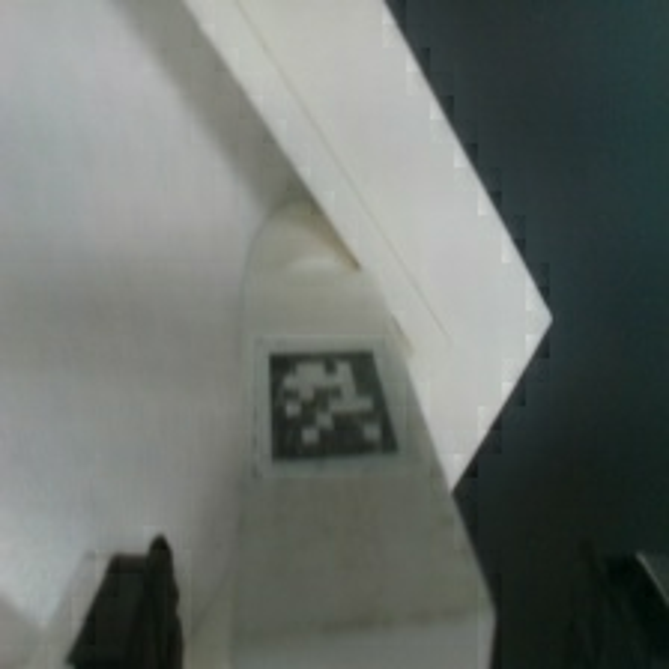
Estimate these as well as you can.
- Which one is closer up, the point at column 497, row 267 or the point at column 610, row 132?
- The point at column 497, row 267.
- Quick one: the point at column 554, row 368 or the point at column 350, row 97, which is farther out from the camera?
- The point at column 554, row 368.
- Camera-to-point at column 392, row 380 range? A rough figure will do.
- 4 inches.
